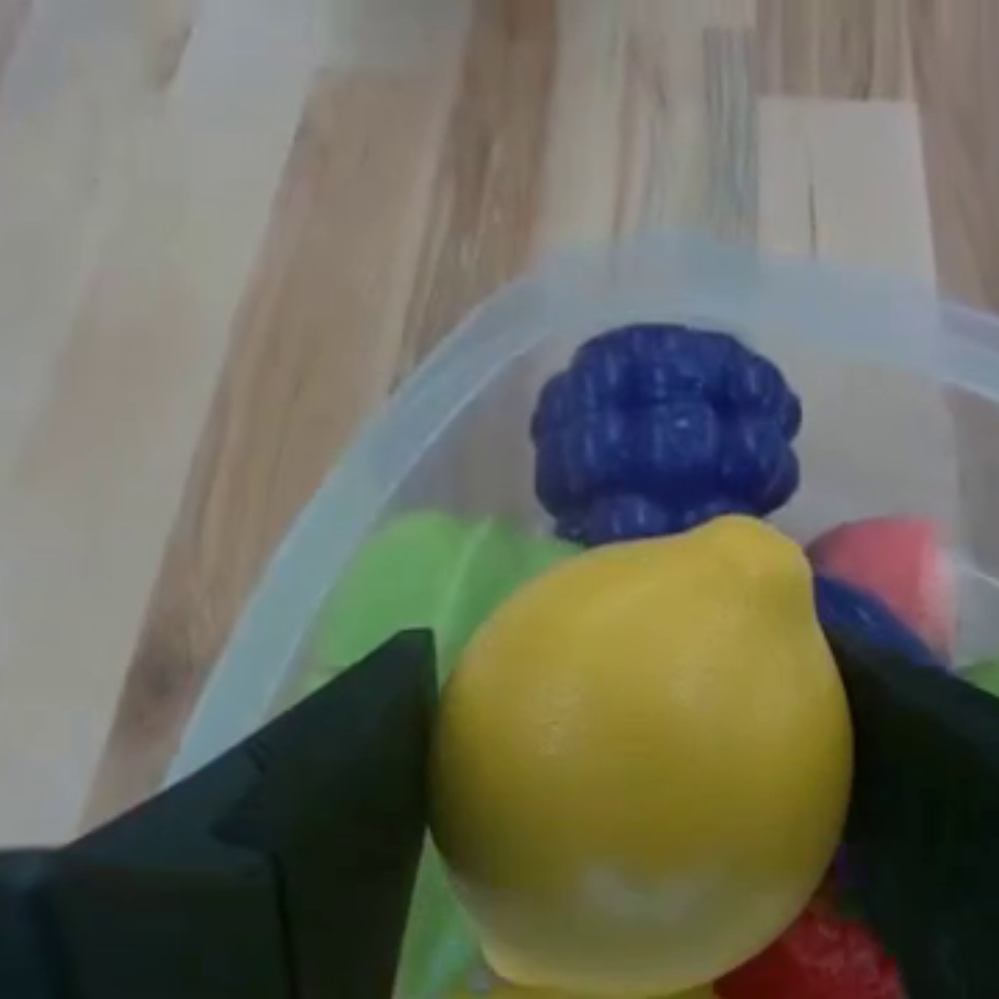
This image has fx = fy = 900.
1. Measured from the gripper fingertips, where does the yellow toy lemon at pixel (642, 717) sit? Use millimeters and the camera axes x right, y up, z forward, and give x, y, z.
(-1, -1, -27)
